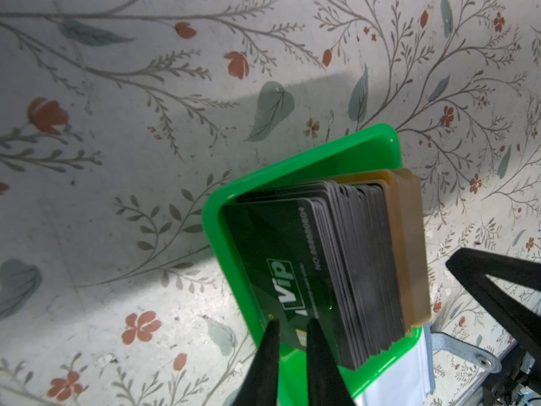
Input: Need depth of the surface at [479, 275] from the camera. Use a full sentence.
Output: The distance between the lens and the surface at [479, 275] is 114 mm.
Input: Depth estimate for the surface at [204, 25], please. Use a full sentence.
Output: The camera sees the surface at [204, 25] at a depth of 106 mm.
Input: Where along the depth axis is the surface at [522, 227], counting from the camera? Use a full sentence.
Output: From the viewpoint of this photo, the surface at [522, 227] is 245 mm away.
